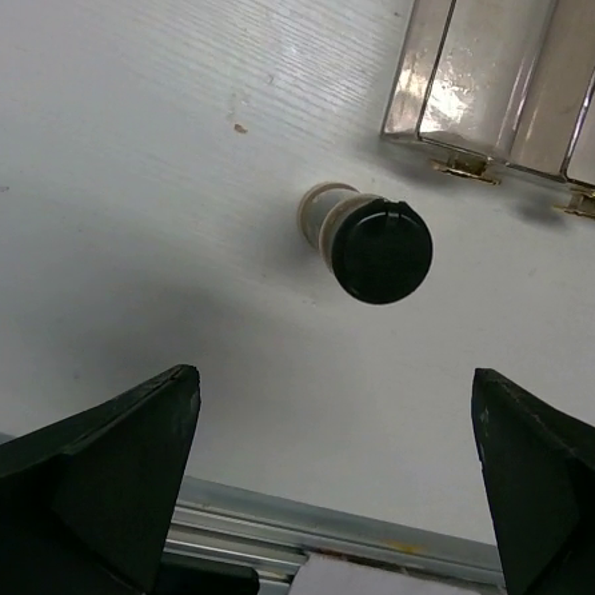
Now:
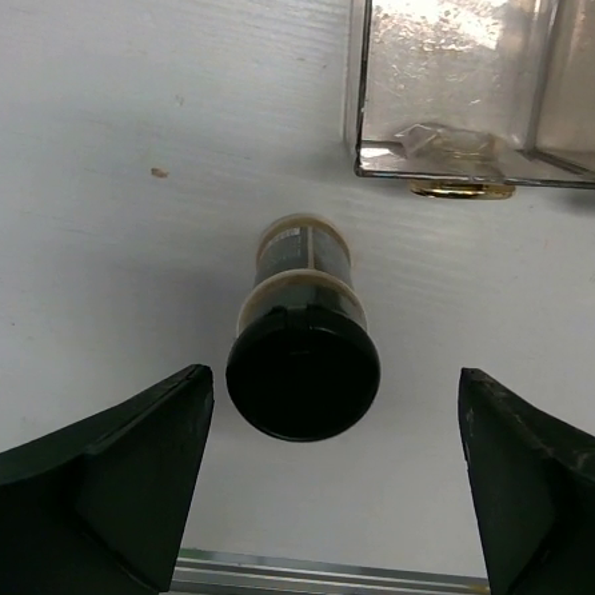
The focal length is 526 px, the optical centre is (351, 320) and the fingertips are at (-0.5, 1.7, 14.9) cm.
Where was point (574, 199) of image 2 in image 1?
[526, 210]
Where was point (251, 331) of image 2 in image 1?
[354, 218]
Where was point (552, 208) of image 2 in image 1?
[510, 214]
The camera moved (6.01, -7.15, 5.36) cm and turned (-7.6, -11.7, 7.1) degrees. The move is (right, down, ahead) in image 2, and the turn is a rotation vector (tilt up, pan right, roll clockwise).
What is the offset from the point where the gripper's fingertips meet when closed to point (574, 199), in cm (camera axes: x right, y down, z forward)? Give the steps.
In image 1: (526, 210)
Lens distortion: small
Without the rotation = (526, 210) rotated by (7.6, 11.7, -7.1) degrees = (644, 89)
Shift in y = 89 - 199 = -110 px
Pixels from centre = 89 - 320 = -231 px
Depth = (focal length * move down - pixels from centre * move ahead) / shift = (526 * (-7.15) - (-231) * 5.36) / (-110) = (-3760.9 - (-1238.16)) / (-110) = -2522.74 / (-110) = 22.9 cm
Right of the camera = (x - centre x) * depth / focal length = (574 - 351) * 22.9 / 526 = 9.7 cm
Down from the camera = (y - centre y) * depth / focal length = (199 - 320) * 22.9 / 526 = -5.3 cm
From the fingertips = (right, down, depth) - fingertips = (9.7, -5.3, 22.9) - (-0.5, 1.7, 14.9) = (10.2, -7.0, 8.0) cm
Between the fingers? no
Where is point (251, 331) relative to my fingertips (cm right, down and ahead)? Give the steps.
In image 1: (354, 218)
Lens distortion: small
Without the rotation = (354, 218) rotated by (7.6, 11.7, -7.1) degrees = (447, 134)
Shift in y = 134 - 331 = -197 px
Pixels from centre = 134 - 320 = -186 px
Depth = (focal length * move down - pixels from centre * move ahead) / shift = (526 * (-7.15) - (-186) * 5.36) / (-197) = (-3760.9 - (-996.96)) / (-197) = -2763.94 / (-197) = 14.0 cm
Right of the camera = (x - centre x) * depth / focal length = (251 - 351) * 14.0 / 526 = -2.7 cm
Down from the camera = (y - centre y) * depth / focal length = (331 - 320) * 14.0 / 526 = 0.3 cm
From the fingertips = (right, down, depth) - fingertips = (-2.7, 0.3, 14.0) - (-0.5, 1.7, 14.9) = (-2.2, -1.4, -0.9) cm
Between the fingers? maybe
